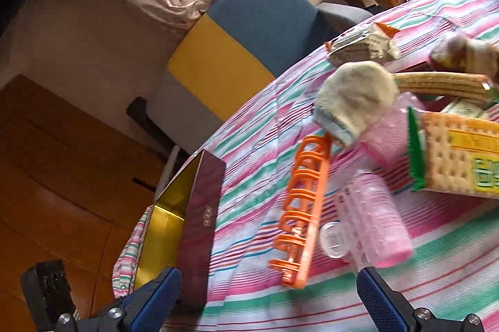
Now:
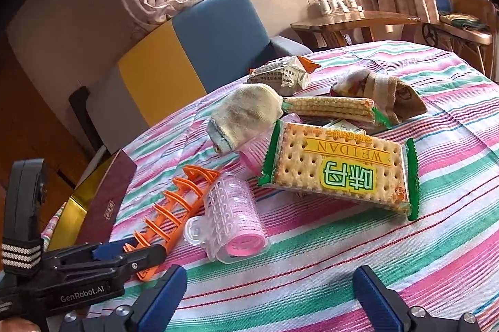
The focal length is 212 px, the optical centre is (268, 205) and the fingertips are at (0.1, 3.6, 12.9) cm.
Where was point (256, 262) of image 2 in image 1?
[403, 269]
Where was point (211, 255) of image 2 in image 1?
[356, 265]
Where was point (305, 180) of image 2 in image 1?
[458, 182]
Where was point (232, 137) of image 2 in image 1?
[354, 127]
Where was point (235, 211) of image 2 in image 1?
[385, 222]
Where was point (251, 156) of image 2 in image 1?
[381, 149]
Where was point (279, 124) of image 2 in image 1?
[411, 112]
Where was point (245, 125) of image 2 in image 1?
[366, 112]
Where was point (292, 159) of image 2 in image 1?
[443, 158]
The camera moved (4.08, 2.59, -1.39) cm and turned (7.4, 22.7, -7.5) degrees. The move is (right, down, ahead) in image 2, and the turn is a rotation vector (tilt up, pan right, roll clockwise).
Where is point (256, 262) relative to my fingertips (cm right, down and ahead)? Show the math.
Match in image 1: (403, 269)
Lens distortion: too large to triangulate
Depth by eye ≈ 14.4 cm
Right of the camera = (x − centre x) × depth ÷ focal length = (256 − 268) × 14.4 ÷ 212 = -0.8 cm
Down from the camera = (y − centre y) × depth ÷ focal length = (262 − 205) × 14.4 ÷ 212 = 3.9 cm
Offset = (right, down, depth) − fingertips = (-0.8, 3.9, 14.4) − (0.1, 3.6, 12.9) = (-0.9, 0.3, 1.5) cm
Between the fingers? maybe
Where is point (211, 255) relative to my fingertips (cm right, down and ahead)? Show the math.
Match in image 1: (356, 265)
Lens distortion: too large to triangulate
Depth by eye ≈ 13.8 cm
Right of the camera ≈ -3.9 cm
Down from the camera ≈ 3.4 cm
Offset = (right, down, depth) − fingertips = (-3.9, 3.4, 13.8) − (0.1, 3.6, 12.9) = (-4.0, -0.2, 0.9) cm
Between the fingers? maybe
